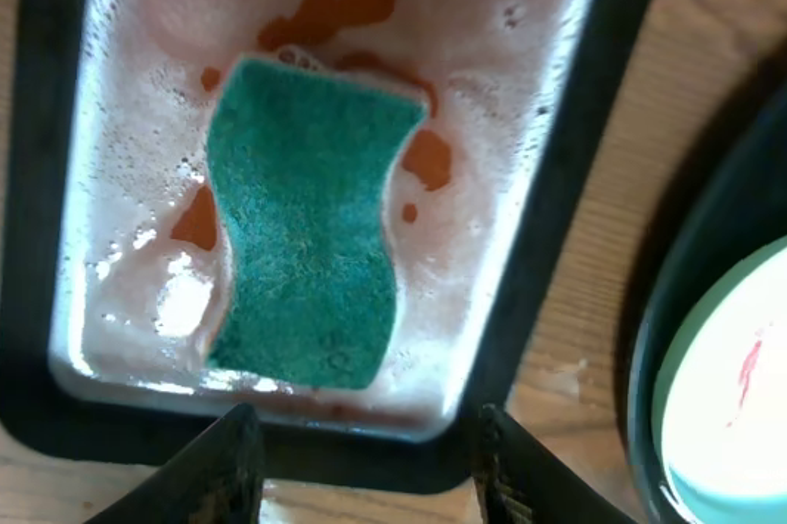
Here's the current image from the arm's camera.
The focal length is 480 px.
To slide the black tray seen at (71,428) toward the centre of the photo, which side of it should you push on, left or right? Return JSON. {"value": "left"}
If I push the black tray seen at (71,428) from its right side, will it move toward the centre or away from the centre of the photo? Return JSON. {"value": "away from the centre"}
